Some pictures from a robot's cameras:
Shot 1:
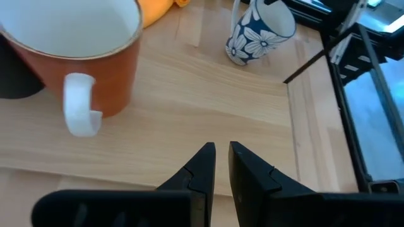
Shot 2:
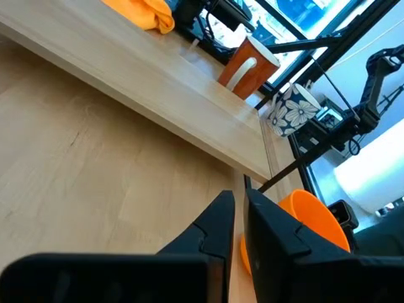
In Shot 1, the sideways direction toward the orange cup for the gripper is left.
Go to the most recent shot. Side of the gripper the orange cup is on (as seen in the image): right
